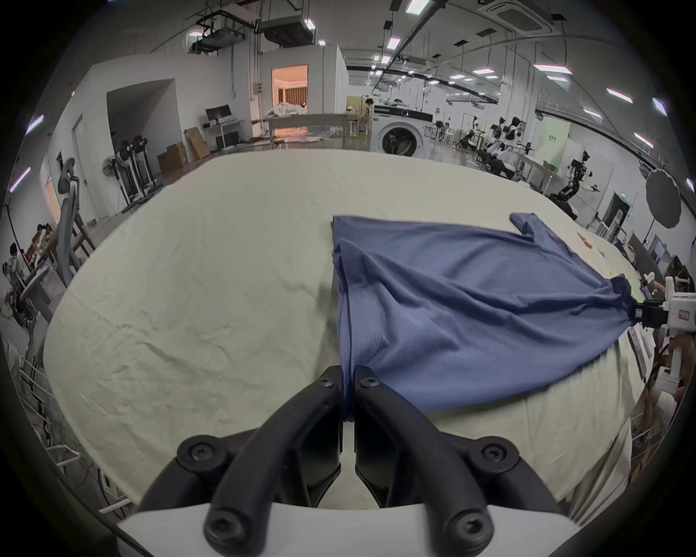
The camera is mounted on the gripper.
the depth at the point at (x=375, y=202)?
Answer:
About 43 cm
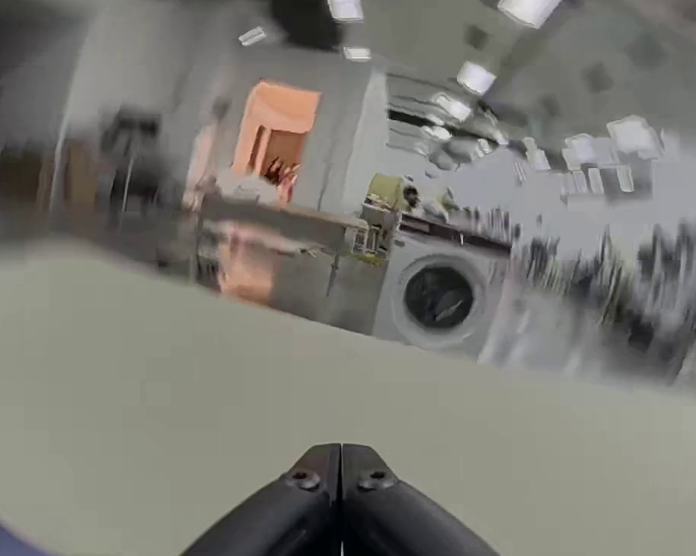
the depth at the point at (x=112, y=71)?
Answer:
About 501 cm
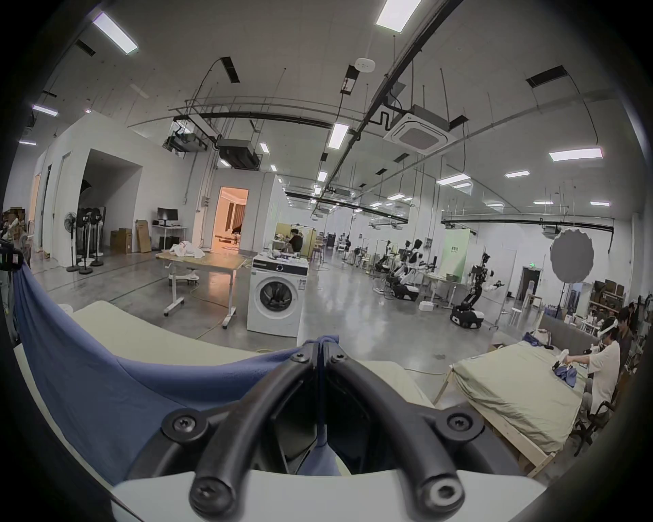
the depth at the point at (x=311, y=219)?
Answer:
About 807 cm
